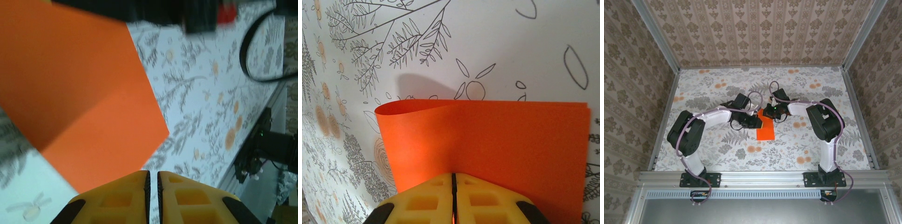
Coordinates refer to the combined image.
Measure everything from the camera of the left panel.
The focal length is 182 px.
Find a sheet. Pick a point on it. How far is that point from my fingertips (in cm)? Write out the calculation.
Where the fingertips would meet: at (153, 178), depth: about 9.4 cm
Sheet: at (84, 93), depth: about 12.3 cm
Ahead = object depth - fingertip depth = 12.3 - 9.4 = 2.9 cm
Right of the fingertips: about -4.7 cm
Down from the fingertips: about -4.7 cm
Total distance = sqrt(ahead^2 + right^2 + down^2) = sqrt(2.9^2 + (-4.7)^2 + (-4.7)^2) = 7.3 cm
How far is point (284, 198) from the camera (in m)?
0.755
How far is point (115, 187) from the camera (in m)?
0.072
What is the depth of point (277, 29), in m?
0.410
